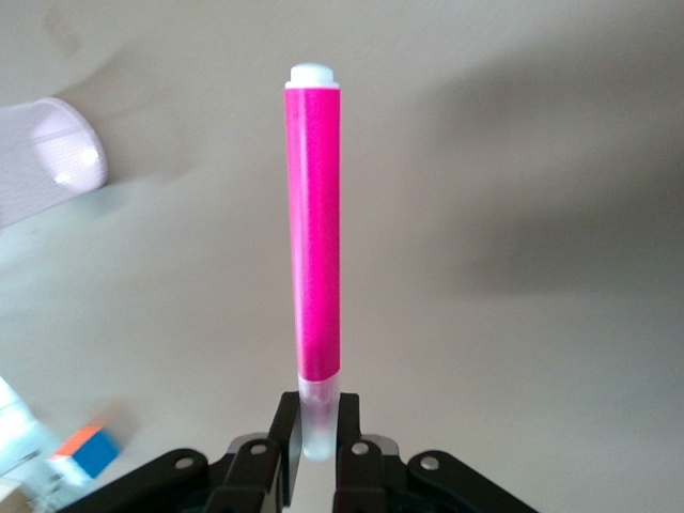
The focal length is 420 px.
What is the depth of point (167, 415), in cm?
55.1
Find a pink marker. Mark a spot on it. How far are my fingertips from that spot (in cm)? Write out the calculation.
Where the fingertips would meet: at (319, 417), depth ~ 16.4 cm
Pink marker: at (312, 91), depth ~ 10.4 cm
Forward = object depth - fingertip depth = 10.4 - 16.4 = -6.0 cm
Right of the fingertips ~ 0.2 cm
Down from the fingertips ~ -10.5 cm
Straight-line distance = sqrt(forward**2 + right**2 + down**2) = sqrt((-6.0)**2 + 0.2**2 + (-10.5)**2) = 12.1 cm
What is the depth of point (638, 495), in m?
0.30
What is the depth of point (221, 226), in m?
0.33
